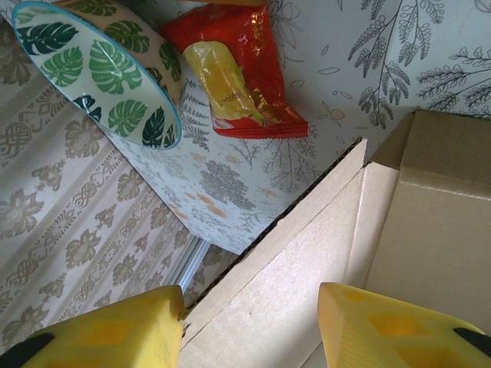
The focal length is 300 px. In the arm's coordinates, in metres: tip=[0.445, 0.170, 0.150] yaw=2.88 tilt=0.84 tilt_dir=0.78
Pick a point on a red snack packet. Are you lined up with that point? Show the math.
Red snack packet: pixel (241, 27)
Spot straight below the gripper: (262, 276)
Error right in the picture ≈ -0.067 m
Error up in the picture ≈ -0.008 m (as if seen from straight overhead; perspective puts the point's pixel above the landing spot)
Picture right, in the arm's axes = (cos(yaw), sin(yaw)) = (cos(2.88), sin(2.88)) = (-0.966, 0.259)
Picture up, in the arm's axes = (-sin(yaw), cos(yaw)) = (-0.259, -0.966)
Move = error right × picture right + error up × picture up = -0.067 × (-0.966, 0.259) + (-0.008) × (-0.259, -0.966) = (0.067, -0.010) m
Goal = tip + move = (0.445, 0.170) + (0.067, -0.010) = (0.512, 0.160) m
Distance to move = √(0.067² + (-0.010)²) = 0.068 m
Lined up (within 0.02 m)? 0.068 ≥ 0.02, so no
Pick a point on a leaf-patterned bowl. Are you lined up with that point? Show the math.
Leaf-patterned bowl: pixel (100, 74)
Spot straight below the gripper: (262, 276)
Error right in the picture ≈ -0.193 m
Error up in the picture ≈ -0.084 m (as if seen from straight overhead; perspective puts the point's pixel above the landing spot)
Picture right, in the arm's axes = (cos(yaw), sin(yaw)) = (cos(2.88), sin(2.88)) = (-0.966, 0.259)
Picture up, in the arm's axes = (-sin(yaw), cos(yaw)) = (-0.259, -0.966)
Move = error right × picture right + error up × picture up = -0.193 × (-0.966, 0.259) + (-0.084) × (-0.259, -0.966) = (0.208, 0.031) m
Goal = tip + move = (0.445, 0.170) + (0.208, 0.031) = (0.653, 0.201) m
Distance to move = √(0.208² + 0.031²) = 0.210 m
Lined up (within 0.02 m)? 0.210 ≥ 0.02, so no
